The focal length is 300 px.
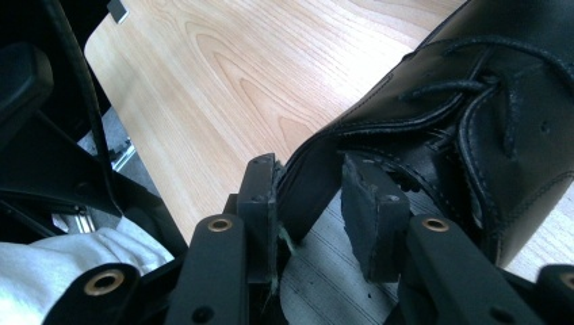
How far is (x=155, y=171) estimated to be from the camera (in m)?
0.279

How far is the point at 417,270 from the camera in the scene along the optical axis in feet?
0.213

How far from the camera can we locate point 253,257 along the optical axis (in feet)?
0.256

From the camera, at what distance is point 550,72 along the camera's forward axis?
87 mm

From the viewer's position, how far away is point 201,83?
0.284 m

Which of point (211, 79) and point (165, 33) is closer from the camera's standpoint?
point (211, 79)

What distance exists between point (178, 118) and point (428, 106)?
0.815 feet

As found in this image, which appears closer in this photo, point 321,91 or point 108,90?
point 321,91

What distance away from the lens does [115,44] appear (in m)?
0.366

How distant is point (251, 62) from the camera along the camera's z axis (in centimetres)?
26.4

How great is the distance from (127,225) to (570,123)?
0.333 meters

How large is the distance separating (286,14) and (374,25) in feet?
0.270

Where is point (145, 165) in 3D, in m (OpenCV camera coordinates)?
(-0.138, 0.004, 0.287)

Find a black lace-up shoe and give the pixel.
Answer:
(474, 102)

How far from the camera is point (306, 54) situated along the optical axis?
0.793 ft

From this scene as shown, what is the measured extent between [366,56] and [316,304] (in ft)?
0.582

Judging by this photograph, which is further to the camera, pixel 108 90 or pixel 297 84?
pixel 108 90

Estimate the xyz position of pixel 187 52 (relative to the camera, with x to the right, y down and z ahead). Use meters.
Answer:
(-0.103, -0.114, 0.305)
